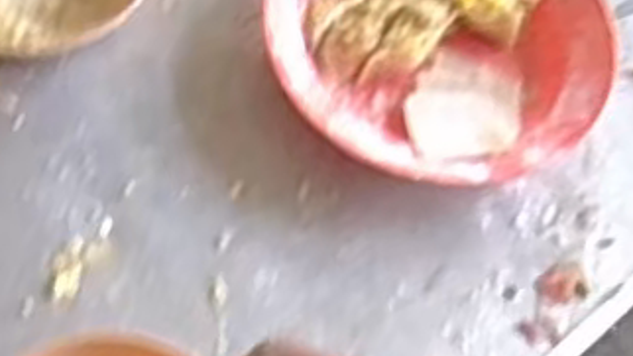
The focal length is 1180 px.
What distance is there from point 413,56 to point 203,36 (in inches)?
5.00

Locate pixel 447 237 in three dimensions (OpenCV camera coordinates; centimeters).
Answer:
(7.4, 3.3, 68.5)

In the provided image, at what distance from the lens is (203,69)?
699 mm

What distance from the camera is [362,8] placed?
714 mm

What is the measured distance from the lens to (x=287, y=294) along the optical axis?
65.1 cm

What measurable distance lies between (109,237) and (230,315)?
3.14 inches

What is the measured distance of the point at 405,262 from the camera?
0.67m

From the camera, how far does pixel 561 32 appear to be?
0.74 m

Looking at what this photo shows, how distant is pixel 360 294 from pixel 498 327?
0.257ft

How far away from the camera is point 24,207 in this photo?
64.3 centimetres

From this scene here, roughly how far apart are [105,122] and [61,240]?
76 mm

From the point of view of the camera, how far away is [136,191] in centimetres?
66.1

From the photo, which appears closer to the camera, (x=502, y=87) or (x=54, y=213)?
(x=54, y=213)

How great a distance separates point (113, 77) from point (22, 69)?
0.05 m

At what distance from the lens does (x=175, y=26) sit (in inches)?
27.85

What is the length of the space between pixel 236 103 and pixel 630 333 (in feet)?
2.95

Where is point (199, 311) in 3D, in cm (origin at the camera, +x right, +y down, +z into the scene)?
(-6.3, 7.2, 63.7)

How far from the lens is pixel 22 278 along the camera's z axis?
2.054ft

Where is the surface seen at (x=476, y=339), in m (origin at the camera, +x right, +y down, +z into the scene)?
(0.087, 0.088, 0.659)
